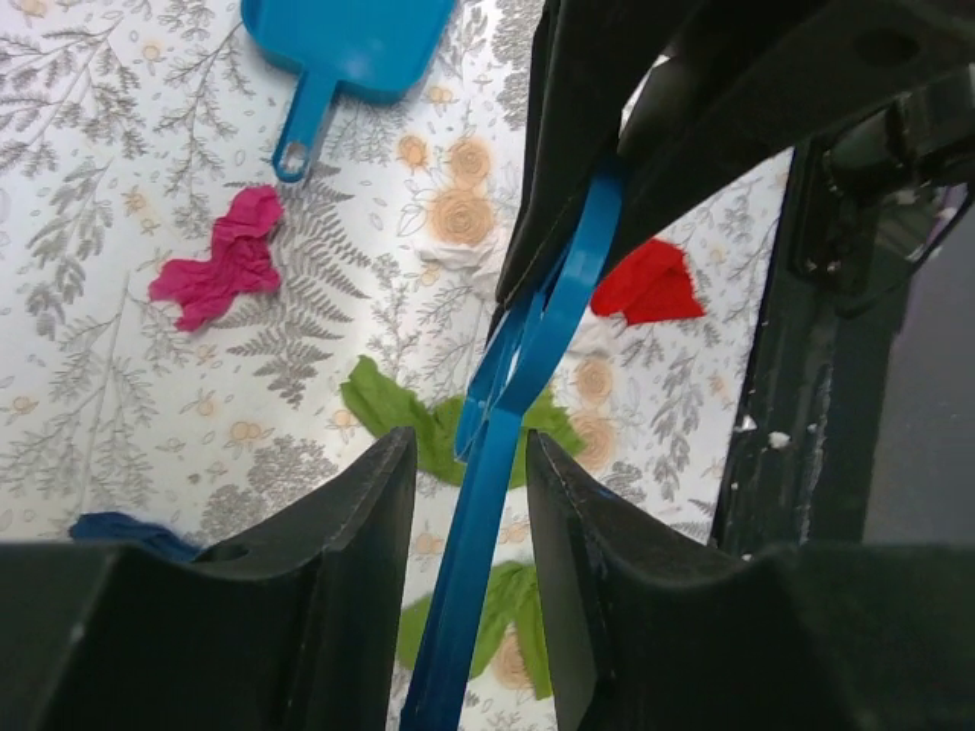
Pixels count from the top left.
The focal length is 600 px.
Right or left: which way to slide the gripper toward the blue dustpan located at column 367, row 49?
For the blue dustpan located at column 367, row 49, it's left.
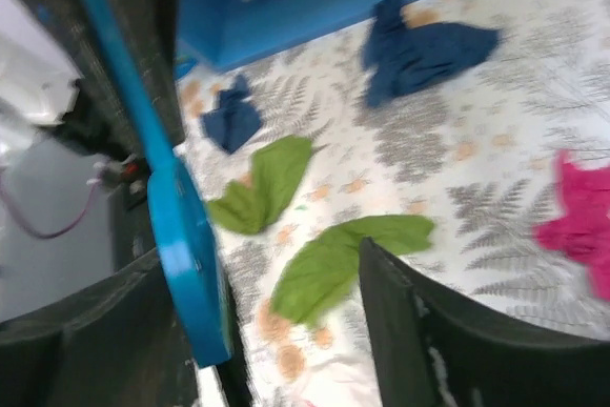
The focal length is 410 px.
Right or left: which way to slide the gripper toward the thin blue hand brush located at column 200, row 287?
For the thin blue hand brush located at column 200, row 287, it's left.
